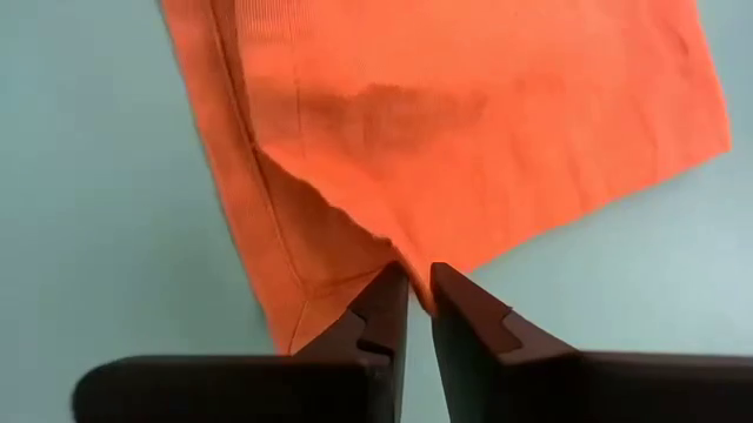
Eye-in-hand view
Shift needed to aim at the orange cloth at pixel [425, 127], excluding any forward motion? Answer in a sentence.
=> The alignment correction needed for the orange cloth at pixel [425, 127] in the gripper frame is 5 mm to the right and 37 mm up.
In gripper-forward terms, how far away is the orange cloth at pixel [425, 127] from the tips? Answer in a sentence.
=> Along the tool axis, the orange cloth at pixel [425, 127] sits beyond the tool tip by 43 mm.
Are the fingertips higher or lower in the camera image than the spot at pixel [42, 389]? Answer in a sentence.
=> The fingertips are higher in the camera image.
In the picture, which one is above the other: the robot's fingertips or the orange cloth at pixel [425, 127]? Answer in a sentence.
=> The orange cloth at pixel [425, 127] appears above the robot's fingertips in the picture.
